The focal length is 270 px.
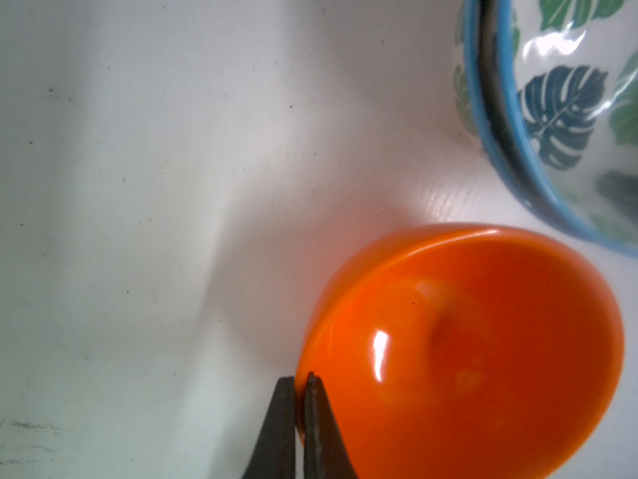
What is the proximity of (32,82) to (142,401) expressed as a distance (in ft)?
0.510

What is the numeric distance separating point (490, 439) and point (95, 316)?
0.192 meters

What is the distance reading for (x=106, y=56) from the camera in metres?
0.102

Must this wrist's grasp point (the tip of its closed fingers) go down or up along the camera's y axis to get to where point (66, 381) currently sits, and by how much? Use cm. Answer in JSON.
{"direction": "down", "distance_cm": 2.4}

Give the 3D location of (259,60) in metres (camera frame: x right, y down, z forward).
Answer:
(-0.025, -0.069, 0.108)

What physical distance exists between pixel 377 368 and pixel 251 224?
0.283ft

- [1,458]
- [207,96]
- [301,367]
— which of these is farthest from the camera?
[1,458]

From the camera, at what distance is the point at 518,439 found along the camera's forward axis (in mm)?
115

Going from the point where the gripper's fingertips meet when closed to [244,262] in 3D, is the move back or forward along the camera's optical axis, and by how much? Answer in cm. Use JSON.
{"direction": "forward", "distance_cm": 3.6}

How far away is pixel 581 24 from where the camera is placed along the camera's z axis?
9.8cm

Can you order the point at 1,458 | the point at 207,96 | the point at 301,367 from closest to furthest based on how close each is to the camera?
the point at 301,367 < the point at 207,96 < the point at 1,458

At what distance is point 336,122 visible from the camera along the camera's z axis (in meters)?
0.118

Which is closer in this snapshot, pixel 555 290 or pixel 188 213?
pixel 555 290

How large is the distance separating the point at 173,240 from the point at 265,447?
0.314 ft

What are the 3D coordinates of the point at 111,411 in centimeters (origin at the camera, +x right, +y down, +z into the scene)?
(-12.1, 9.3, 14.9)

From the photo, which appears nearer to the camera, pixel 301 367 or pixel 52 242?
pixel 301 367

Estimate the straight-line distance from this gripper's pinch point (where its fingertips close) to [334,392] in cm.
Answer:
2.1

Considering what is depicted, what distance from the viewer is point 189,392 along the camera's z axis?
5.93 inches

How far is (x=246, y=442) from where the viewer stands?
0.165 m

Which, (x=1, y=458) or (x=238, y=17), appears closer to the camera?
(x=238, y=17)

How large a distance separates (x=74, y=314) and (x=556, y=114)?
230 mm

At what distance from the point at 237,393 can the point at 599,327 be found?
0.530 ft

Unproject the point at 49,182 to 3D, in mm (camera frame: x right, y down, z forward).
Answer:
(-121, -24, 112)

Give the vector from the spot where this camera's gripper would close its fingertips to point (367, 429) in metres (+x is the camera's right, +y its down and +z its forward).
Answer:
(0.026, 0.025, 0.019)

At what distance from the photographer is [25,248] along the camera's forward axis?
0.390 feet

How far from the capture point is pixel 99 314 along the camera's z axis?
13.2 centimetres

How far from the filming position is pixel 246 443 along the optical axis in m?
0.165
